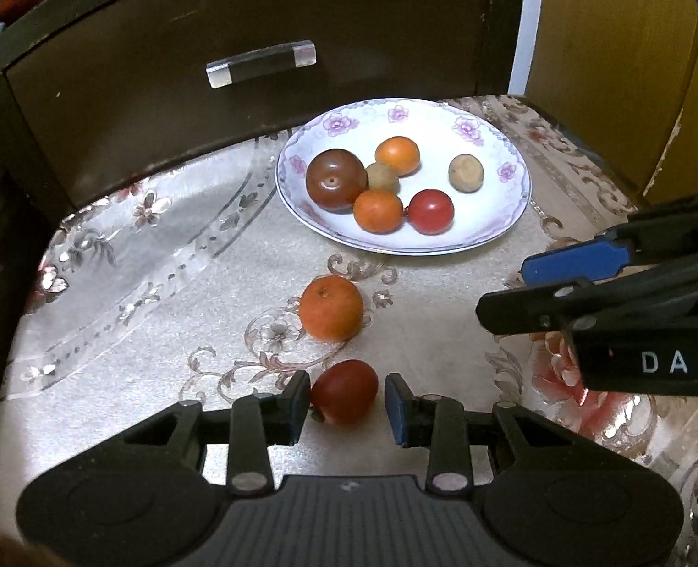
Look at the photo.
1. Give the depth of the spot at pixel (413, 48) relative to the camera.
The spot at pixel (413, 48) sits about 26.8 cm away.
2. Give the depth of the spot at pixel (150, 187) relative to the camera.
The spot at pixel (150, 187) sits about 27.1 cm away.
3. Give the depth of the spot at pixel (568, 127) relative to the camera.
The spot at pixel (568, 127) sits about 66.7 cm away.
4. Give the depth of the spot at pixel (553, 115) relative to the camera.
The spot at pixel (553, 115) sits about 69.6 cm away.
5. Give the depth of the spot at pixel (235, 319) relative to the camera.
The spot at pixel (235, 319) sits about 20.0 cm away.
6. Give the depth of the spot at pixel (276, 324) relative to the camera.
The spot at pixel (276, 324) sits about 19.8 cm away.
